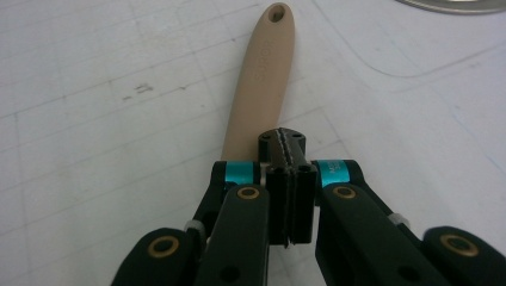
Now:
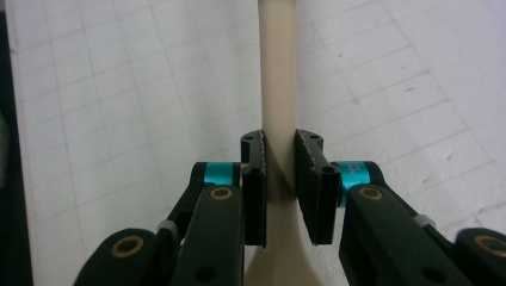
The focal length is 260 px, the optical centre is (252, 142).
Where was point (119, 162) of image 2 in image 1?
out of view
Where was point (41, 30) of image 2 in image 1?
out of view
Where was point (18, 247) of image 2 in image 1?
out of view
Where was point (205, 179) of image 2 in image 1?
on the gripper
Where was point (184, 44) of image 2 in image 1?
[51, 175]
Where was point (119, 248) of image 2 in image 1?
on the gripper
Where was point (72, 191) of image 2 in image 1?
out of view
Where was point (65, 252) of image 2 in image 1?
out of view
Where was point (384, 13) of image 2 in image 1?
[328, 129]
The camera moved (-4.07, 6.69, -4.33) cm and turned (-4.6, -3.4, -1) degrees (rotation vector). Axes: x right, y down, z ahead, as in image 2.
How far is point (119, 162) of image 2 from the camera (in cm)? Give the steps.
Same point in image 1: out of view, so can't triangulate
Estimated depth ≈ 14.6 cm
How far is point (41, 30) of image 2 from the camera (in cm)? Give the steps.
Same point in image 1: out of view, so can't triangulate
Estimated depth ≈ 17.8 cm
